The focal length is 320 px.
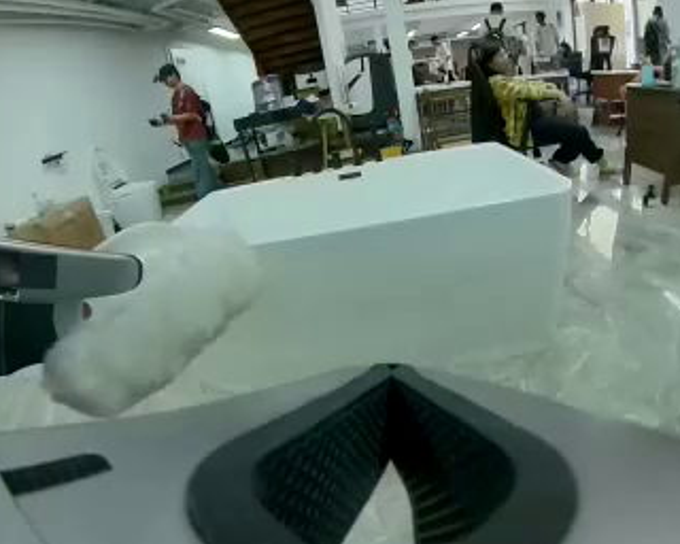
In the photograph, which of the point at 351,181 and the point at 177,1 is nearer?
the point at 351,181

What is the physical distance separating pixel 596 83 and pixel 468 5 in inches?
155.35

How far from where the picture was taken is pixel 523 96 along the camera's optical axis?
1565 mm

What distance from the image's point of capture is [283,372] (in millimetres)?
1176

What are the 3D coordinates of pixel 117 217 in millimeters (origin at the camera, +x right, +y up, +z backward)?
(-2626, 545, -3450)

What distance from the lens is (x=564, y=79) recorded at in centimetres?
313.8

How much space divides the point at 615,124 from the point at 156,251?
4.892 metres

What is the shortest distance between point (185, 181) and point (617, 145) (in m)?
5.241

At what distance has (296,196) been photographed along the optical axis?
4.734 ft

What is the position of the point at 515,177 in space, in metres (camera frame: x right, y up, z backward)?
(0.672, 0.351, -1.076)

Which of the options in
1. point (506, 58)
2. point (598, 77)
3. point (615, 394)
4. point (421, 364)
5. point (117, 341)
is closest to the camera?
point (117, 341)

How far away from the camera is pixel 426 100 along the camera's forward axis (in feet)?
10.343

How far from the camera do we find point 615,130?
2.859 meters

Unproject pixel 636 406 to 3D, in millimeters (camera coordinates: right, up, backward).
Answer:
(831, -438, -688)

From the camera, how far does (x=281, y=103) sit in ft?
13.697

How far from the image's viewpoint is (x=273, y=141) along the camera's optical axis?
4.106m

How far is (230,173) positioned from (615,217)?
395.3 centimetres

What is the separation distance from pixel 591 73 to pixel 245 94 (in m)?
6.581

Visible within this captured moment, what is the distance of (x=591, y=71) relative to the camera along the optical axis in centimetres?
291.2

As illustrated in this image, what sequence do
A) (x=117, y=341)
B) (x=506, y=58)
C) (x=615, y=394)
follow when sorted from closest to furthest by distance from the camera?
(x=117, y=341), (x=615, y=394), (x=506, y=58)

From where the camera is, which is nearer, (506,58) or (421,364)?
(421,364)

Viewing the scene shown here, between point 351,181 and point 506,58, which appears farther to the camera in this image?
point 506,58

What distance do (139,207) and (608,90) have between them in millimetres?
6072
